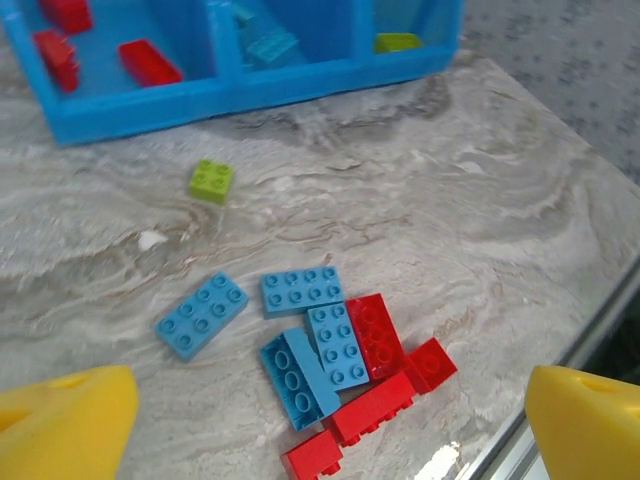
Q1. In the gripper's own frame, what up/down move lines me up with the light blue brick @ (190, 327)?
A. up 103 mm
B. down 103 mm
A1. B

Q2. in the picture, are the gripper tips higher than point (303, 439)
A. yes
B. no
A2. A

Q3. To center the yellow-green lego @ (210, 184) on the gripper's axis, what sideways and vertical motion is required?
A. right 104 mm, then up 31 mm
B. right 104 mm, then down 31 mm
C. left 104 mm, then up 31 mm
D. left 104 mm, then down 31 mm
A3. D

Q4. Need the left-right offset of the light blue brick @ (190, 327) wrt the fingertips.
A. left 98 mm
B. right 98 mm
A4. A

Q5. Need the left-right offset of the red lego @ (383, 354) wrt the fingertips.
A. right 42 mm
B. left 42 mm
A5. A

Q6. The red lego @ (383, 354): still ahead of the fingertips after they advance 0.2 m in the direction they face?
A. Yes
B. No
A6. B

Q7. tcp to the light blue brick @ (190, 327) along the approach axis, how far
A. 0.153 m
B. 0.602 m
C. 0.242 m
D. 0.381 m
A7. A

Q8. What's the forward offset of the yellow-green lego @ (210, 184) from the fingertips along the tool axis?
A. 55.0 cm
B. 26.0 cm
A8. B

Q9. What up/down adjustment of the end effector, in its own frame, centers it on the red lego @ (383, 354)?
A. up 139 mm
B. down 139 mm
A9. B

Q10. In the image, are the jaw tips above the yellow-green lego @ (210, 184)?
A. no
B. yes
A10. A

